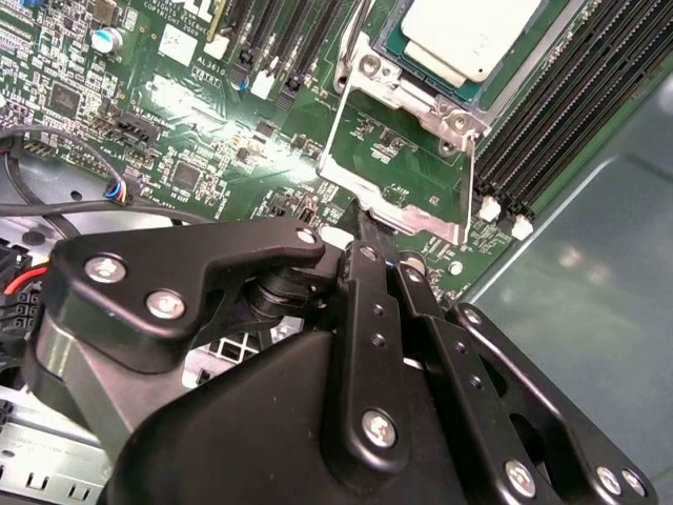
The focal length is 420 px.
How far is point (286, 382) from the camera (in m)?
0.07
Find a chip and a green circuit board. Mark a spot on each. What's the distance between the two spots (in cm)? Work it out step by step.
Chip: at (64, 102), depth: about 18.0 cm
Green circuit board: at (232, 157), depth: about 19.5 cm
Offset in the image plane: about 7.3 cm
Depth offset = 19.5 - 18.0 = 1.5 cm
Total distance = sqrt(offset in the image plane^2 + depth offset^2) = sqrt(7.3^2 + 1.5^2) = 7.5 cm
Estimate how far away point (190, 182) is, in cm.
20.1
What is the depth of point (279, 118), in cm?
18.5
